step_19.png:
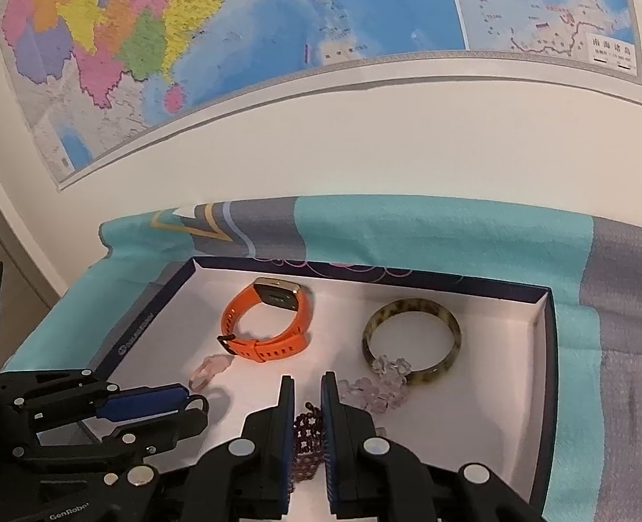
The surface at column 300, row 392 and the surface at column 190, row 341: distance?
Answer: They're about 11.4 cm apart.
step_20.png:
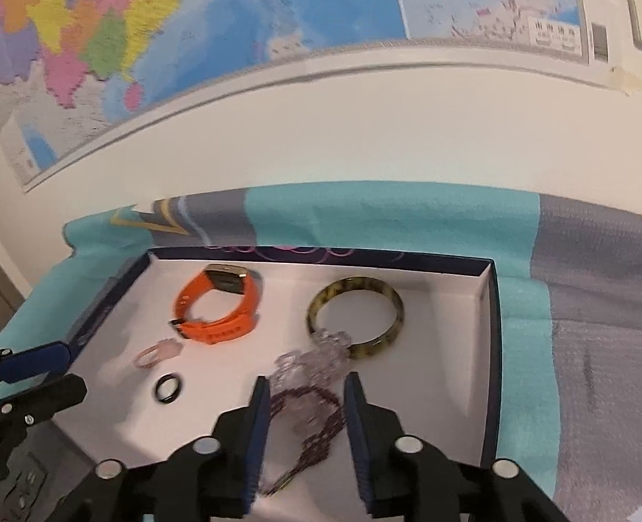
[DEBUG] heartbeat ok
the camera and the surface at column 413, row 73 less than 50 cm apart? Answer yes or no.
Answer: yes
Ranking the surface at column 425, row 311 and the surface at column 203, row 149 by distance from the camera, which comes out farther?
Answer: My answer is the surface at column 203, row 149.
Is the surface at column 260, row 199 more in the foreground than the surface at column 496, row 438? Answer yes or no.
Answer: no
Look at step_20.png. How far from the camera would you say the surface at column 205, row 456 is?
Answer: It's 6.5 cm away.
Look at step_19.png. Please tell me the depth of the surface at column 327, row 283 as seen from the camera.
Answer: The surface at column 327, row 283 sits about 23.7 cm away.
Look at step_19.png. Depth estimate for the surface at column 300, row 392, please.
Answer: It's roughly 18.5 cm from the lens.
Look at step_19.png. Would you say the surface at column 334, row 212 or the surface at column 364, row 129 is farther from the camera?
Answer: The surface at column 334, row 212 is deeper.
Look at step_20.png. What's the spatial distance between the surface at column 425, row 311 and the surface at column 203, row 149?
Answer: Close to 25.7 cm.
